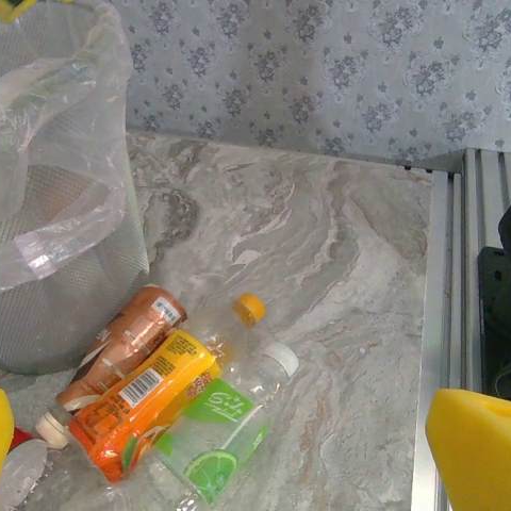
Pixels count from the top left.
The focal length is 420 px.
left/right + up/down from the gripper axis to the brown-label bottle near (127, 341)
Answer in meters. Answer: It's 0.080 meters left and 0.158 meters down in the gripper's frame.
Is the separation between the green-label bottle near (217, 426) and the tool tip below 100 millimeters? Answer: No.
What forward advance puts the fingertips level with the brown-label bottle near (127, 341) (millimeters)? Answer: 235 millimeters along the approach axis.
